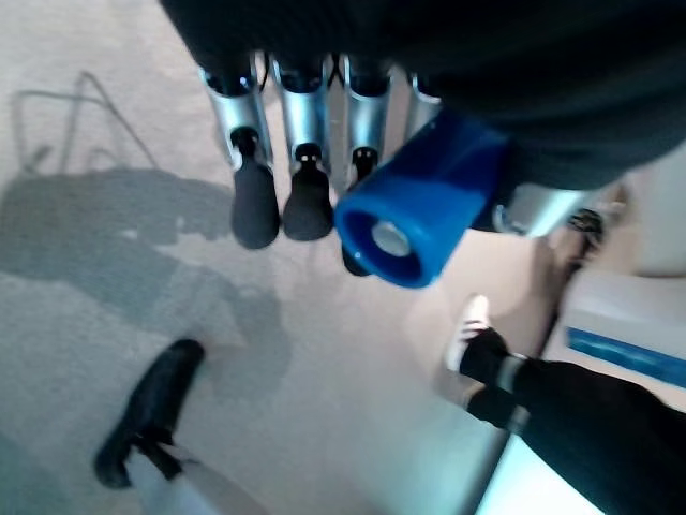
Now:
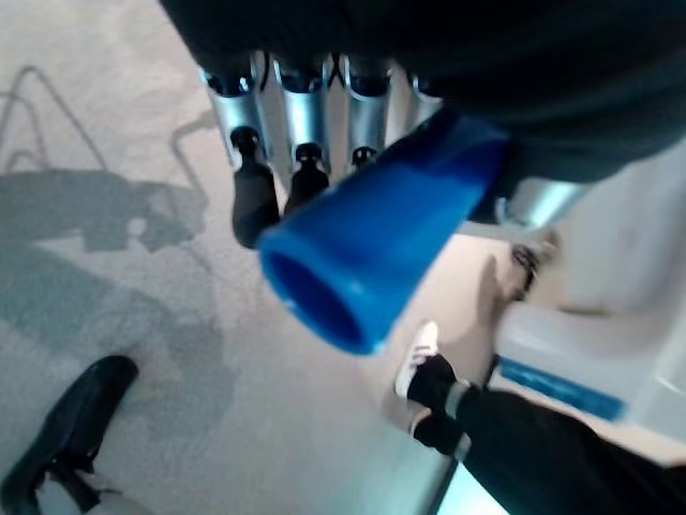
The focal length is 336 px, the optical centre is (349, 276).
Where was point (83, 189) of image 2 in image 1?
[141, 186]
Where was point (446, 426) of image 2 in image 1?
[500, 399]
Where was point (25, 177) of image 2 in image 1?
[89, 176]
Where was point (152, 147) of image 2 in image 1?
[198, 140]
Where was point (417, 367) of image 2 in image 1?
[468, 341]
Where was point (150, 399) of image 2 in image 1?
[217, 377]
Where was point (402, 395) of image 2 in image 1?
[453, 369]
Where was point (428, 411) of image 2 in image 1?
[481, 385]
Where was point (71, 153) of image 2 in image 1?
[128, 153]
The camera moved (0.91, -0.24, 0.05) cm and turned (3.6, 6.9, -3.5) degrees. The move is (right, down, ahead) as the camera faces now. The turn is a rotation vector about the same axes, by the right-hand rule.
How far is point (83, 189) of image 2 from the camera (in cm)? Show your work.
Match in image 1: (141, 186)
Lens distortion: small
With the camera's turn undone = (141, 186) rotated by (-3.6, -6.9, 3.5) degrees = (90, 187)
Parallax in x = 90 − 83 = 7 px, too small to triangulate
Estimated depth ≈ 39.6 cm
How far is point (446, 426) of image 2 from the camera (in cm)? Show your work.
Match in image 1: (500, 399)
Lens distortion: small
With the camera's turn undone = (500, 399) rotated by (-3.6, -6.9, 3.5) degrees = (449, 425)
Parallax in x = 449 − 446 = 3 px, too small to triangulate
Estimated depth ≈ 103.8 cm
